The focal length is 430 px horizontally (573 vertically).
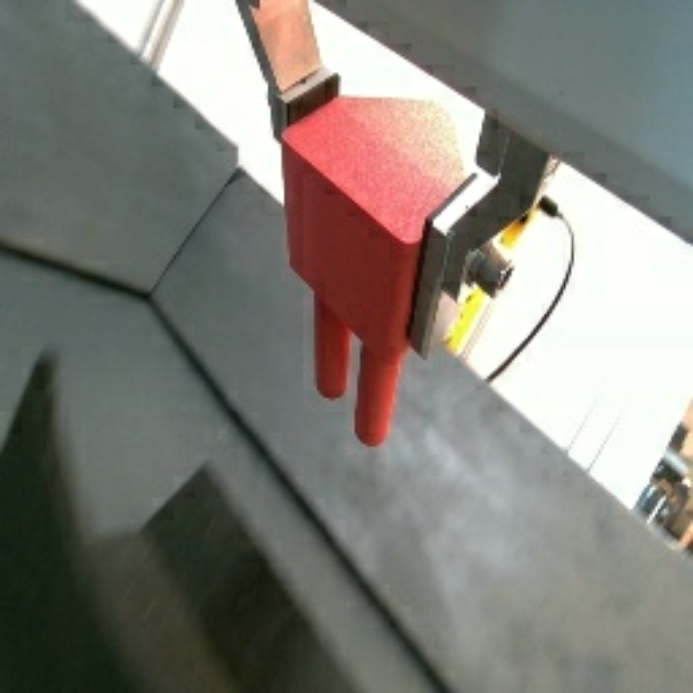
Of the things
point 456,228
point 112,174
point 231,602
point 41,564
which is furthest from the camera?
point 112,174

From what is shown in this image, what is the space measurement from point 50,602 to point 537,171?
0.15 m

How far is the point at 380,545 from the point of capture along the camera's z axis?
1.069 feet

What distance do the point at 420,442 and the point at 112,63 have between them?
1.401 feet

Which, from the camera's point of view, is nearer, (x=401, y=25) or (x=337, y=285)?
(x=401, y=25)

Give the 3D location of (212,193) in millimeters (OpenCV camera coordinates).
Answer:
(-166, -154, 557)

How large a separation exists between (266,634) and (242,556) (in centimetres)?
3.1

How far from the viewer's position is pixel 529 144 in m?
0.09

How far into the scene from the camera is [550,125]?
6.7cm

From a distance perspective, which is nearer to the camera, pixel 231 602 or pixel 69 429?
pixel 231 602

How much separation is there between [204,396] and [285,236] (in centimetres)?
20.3

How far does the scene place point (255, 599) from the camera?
0.649ft

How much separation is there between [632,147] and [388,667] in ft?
0.90

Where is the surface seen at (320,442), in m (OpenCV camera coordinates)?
(-0.015, 0.061, 0.371)

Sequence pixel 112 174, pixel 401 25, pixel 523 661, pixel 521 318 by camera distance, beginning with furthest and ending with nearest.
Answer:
pixel 521 318 > pixel 112 174 > pixel 523 661 > pixel 401 25

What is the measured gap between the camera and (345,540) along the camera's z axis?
0.33 meters

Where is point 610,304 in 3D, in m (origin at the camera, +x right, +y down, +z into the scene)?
(0.303, -0.037, 0.468)

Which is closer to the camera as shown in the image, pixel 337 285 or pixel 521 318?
pixel 337 285

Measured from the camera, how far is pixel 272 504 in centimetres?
32.4

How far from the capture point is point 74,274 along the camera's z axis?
0.40 meters

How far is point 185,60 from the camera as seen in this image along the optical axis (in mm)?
841

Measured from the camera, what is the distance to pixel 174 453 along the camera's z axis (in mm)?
293

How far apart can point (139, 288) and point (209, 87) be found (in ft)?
1.56
